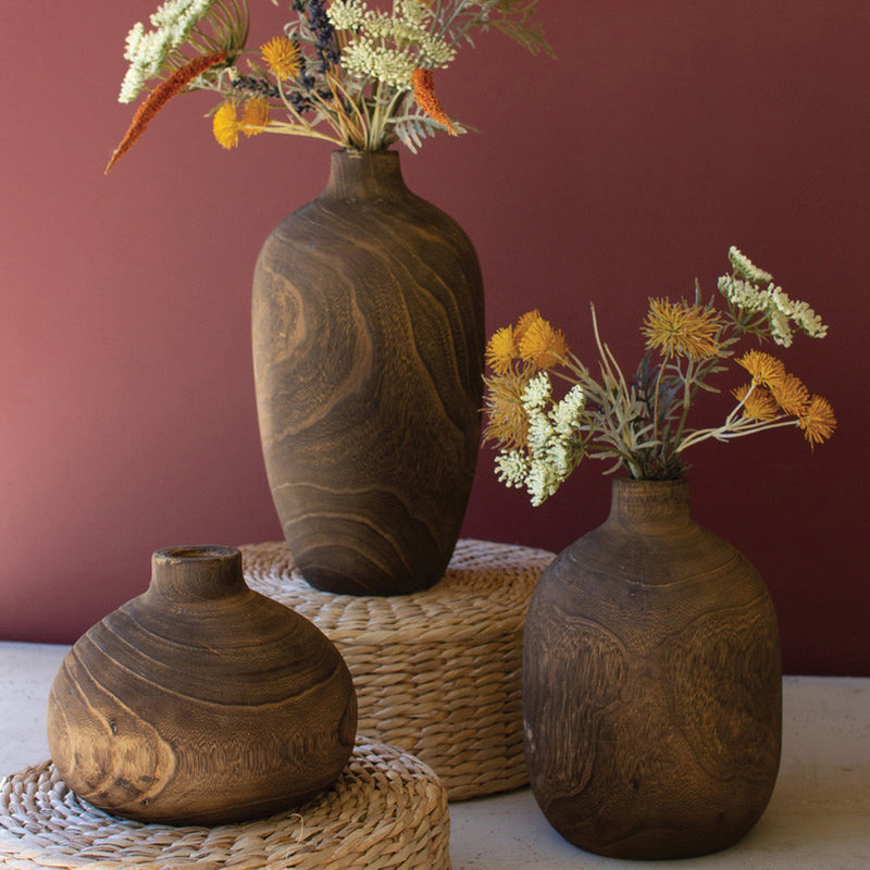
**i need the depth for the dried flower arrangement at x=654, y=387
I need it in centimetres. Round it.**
130 centimetres

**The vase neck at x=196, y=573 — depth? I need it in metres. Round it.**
1.09 metres

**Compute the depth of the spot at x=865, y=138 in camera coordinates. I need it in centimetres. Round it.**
155 centimetres

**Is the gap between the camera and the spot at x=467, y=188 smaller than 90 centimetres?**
no

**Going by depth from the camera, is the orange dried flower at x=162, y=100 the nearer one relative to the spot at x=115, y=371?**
yes

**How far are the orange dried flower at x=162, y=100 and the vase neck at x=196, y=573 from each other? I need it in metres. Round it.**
0.34 metres

